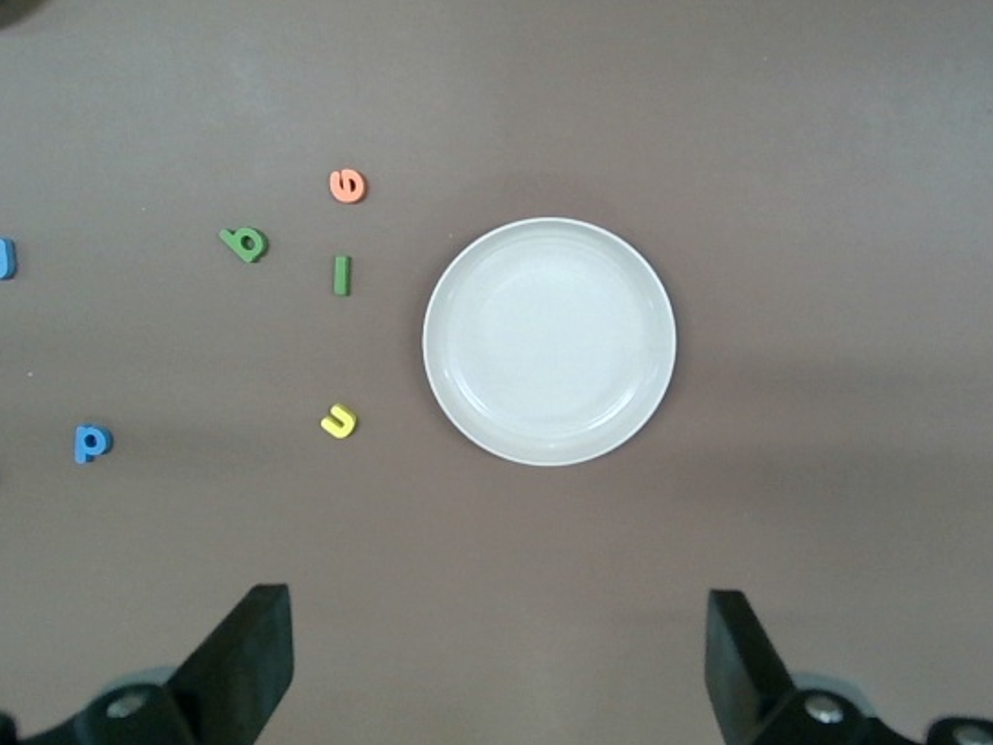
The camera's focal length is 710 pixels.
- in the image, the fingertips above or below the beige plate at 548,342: below
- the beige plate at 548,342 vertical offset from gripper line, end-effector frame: up: 16 mm
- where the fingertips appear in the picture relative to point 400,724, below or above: above
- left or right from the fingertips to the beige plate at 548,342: right
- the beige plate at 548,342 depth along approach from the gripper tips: 417 mm
